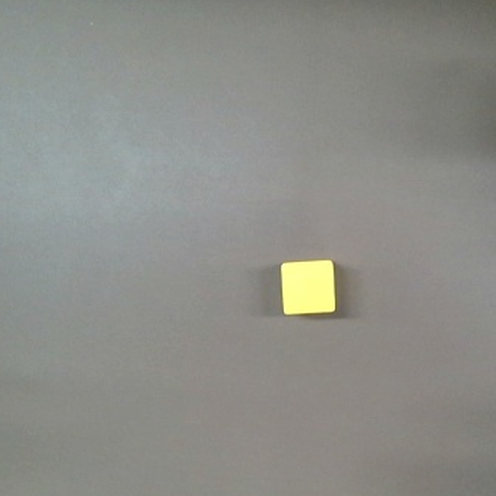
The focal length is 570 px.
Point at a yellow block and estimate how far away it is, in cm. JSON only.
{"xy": [309, 288], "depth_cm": 55.2}
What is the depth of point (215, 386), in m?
0.611
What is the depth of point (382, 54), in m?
0.558
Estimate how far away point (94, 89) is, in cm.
57.4
